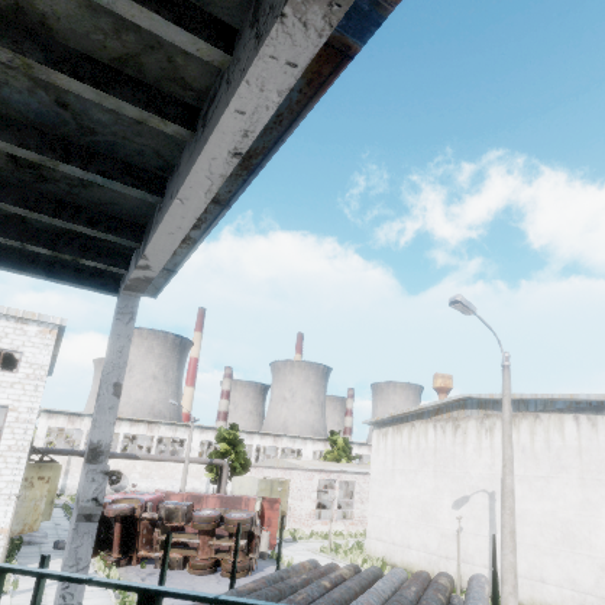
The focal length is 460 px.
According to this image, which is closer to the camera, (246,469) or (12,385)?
(12,385)

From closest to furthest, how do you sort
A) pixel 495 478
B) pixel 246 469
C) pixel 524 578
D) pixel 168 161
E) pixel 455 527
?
pixel 168 161, pixel 524 578, pixel 495 478, pixel 455 527, pixel 246 469

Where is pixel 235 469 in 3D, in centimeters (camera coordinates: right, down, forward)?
(-684, 1796, 4892)

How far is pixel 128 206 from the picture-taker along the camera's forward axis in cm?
665

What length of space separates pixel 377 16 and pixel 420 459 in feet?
77.2

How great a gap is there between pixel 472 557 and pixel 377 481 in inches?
319

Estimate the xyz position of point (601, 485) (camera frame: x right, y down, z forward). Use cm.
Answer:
(1091, 668, 1492)

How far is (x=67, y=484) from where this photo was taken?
57692mm

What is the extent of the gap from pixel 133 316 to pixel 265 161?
4334mm

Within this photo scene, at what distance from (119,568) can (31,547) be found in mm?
7306

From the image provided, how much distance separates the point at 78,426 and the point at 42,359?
41182mm

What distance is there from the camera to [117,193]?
252 inches

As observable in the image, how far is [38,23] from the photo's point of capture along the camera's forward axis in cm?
438

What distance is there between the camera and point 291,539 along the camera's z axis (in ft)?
105

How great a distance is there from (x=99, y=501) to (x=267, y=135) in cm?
560

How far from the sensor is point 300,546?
29490 mm

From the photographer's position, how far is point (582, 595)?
14386mm

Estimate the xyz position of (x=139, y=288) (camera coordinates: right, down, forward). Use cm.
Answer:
(-250, -15, 785)

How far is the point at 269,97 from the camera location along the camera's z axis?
363cm

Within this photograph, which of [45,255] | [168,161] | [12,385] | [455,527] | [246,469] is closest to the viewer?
[168,161]

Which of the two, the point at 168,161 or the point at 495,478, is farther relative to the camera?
the point at 495,478

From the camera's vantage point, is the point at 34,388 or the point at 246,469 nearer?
the point at 34,388

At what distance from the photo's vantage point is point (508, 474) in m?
12.6
